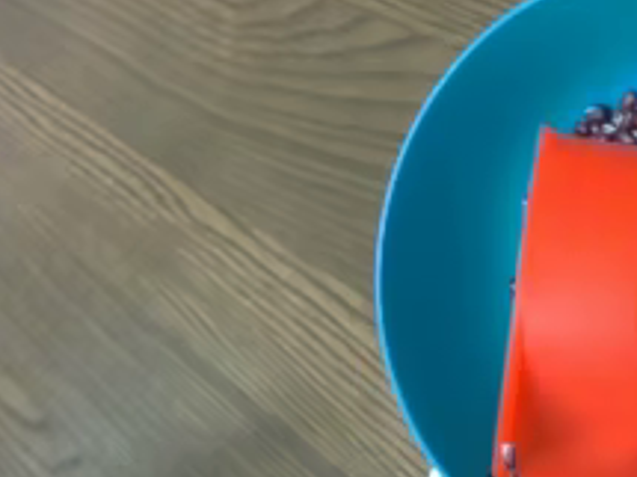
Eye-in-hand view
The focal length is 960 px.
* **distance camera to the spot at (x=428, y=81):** 0.432 m
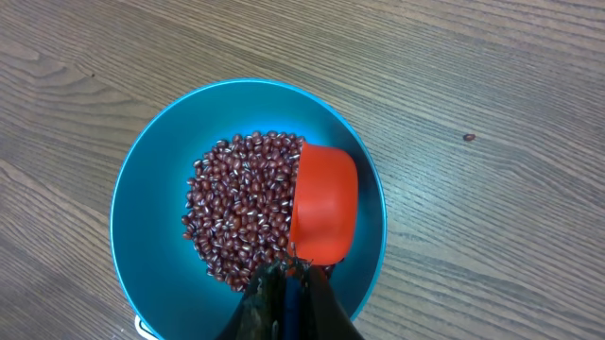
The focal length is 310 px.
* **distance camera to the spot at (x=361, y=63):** 0.278 m
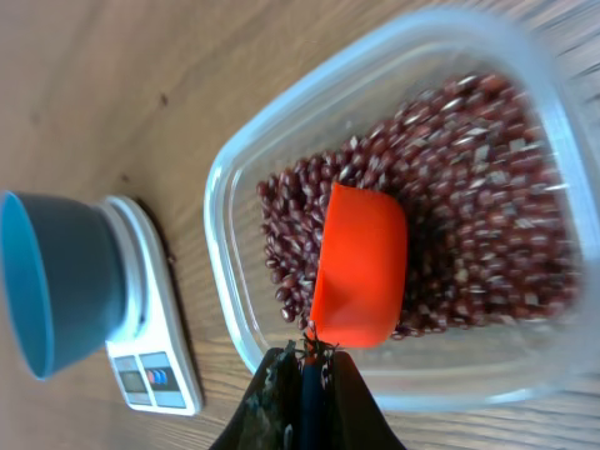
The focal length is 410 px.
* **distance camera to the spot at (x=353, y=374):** 0.078 m
